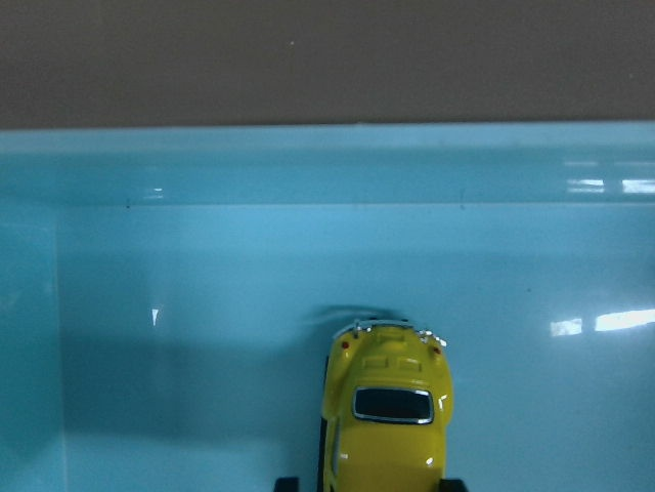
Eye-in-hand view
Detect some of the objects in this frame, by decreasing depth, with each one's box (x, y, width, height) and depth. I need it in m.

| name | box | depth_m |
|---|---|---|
| blue plastic bin | [0, 123, 655, 369] | 0.189 |
| yellow toy car | [318, 320, 148, 172] | 0.151 |

